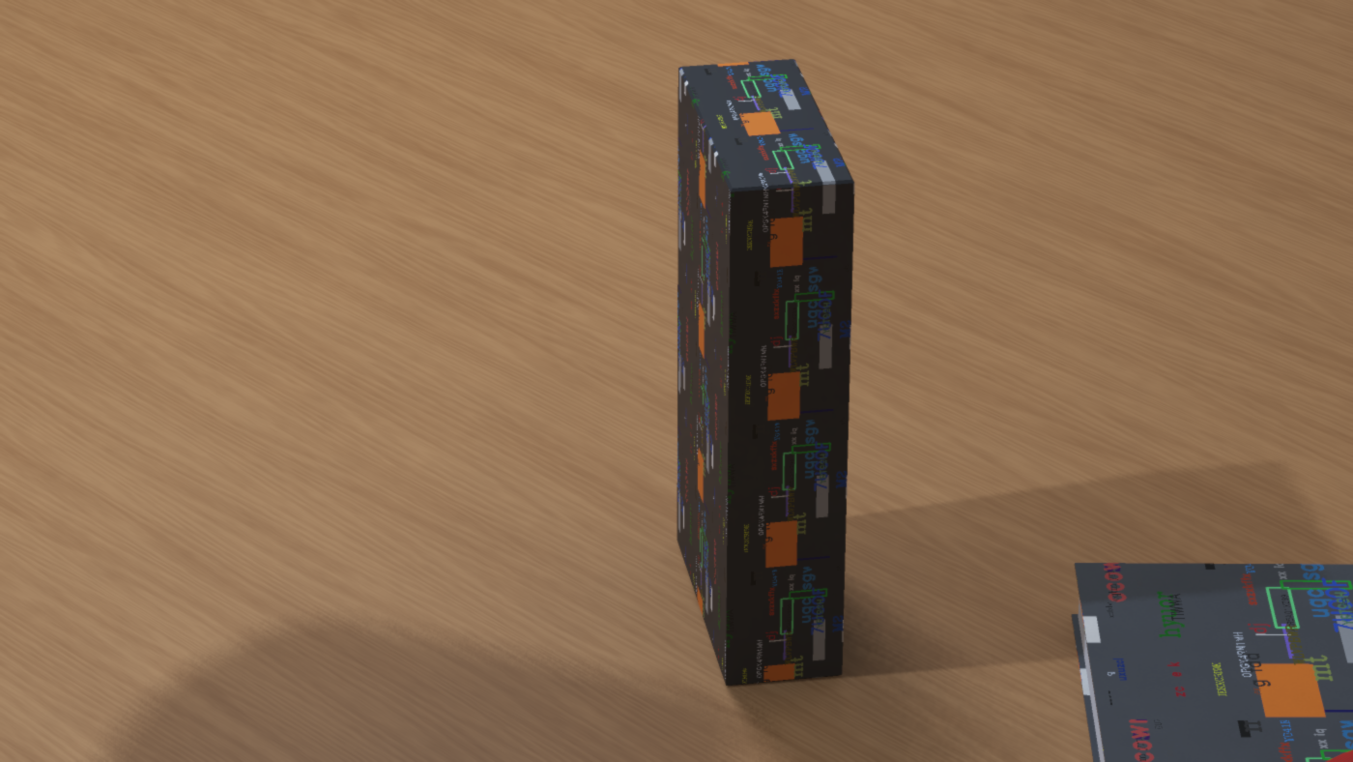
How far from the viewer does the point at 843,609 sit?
125.7 centimetres

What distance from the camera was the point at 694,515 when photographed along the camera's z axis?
4.263 feet

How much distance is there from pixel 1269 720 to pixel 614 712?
0.202 meters

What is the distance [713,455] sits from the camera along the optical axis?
1.250 metres

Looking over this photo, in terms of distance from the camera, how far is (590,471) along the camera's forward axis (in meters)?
1.383

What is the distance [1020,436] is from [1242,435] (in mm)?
78

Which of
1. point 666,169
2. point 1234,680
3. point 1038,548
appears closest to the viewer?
point 1234,680

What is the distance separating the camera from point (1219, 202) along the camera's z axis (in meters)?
1.571

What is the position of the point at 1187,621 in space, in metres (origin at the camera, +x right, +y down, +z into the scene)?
(0.160, 0.075, 1.260)

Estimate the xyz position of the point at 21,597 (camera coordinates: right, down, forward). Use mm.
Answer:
(-214, 71, 1310)

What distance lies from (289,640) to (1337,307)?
0.438 metres

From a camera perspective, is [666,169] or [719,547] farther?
[666,169]

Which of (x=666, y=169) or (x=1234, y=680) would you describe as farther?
(x=666, y=169)

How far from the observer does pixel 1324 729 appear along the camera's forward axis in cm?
120.6

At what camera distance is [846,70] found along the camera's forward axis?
1.681 m

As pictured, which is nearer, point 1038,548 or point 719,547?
point 719,547

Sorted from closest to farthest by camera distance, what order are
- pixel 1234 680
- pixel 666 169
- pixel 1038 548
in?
1. pixel 1234 680
2. pixel 1038 548
3. pixel 666 169

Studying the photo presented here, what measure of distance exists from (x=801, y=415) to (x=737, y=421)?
0.065 feet

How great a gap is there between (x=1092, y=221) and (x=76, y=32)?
17.92 inches

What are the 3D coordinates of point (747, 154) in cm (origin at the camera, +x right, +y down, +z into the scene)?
(2.1, -6.8, 120.2)

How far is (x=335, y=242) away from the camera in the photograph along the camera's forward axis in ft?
5.048

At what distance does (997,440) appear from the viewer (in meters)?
1.403

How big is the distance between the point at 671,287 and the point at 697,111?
0.917 ft
